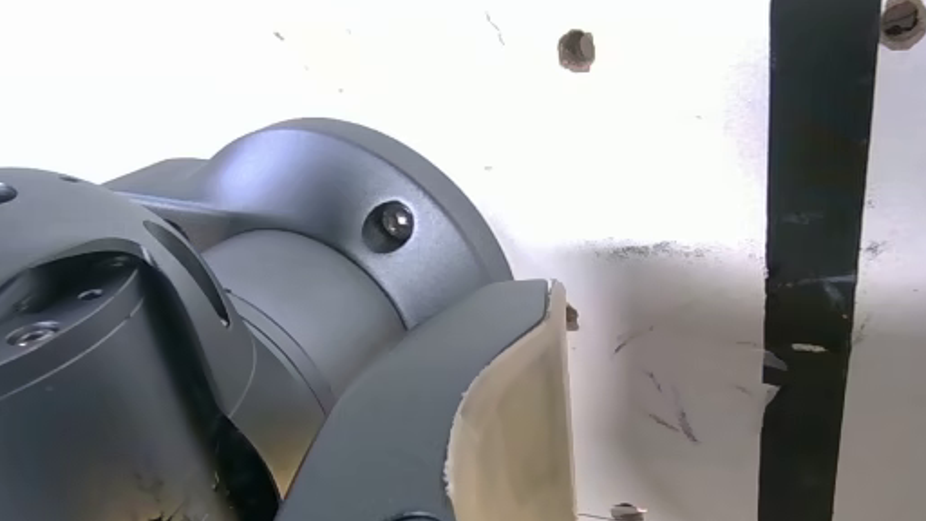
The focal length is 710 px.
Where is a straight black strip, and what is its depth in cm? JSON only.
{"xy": [825, 11], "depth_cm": 13.6}
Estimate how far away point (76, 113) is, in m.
0.213
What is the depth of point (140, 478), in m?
0.110
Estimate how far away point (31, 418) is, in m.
0.094
